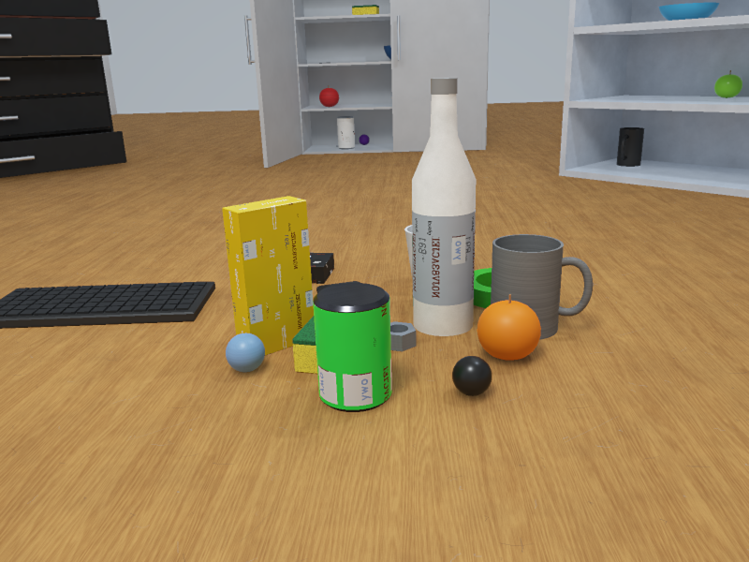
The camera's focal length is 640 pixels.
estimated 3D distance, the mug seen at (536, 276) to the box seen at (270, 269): 12.0 inches
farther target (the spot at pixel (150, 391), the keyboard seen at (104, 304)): the keyboard seen at (104, 304)
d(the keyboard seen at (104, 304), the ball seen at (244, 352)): 12.0 inches
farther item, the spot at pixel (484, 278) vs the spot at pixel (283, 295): the spot at pixel (484, 278)
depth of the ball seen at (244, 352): 26.9 inches
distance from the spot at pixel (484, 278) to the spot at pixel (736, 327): 12.9 inches
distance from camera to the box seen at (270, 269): 28.4 inches
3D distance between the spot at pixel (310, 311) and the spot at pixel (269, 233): 4.6 inches
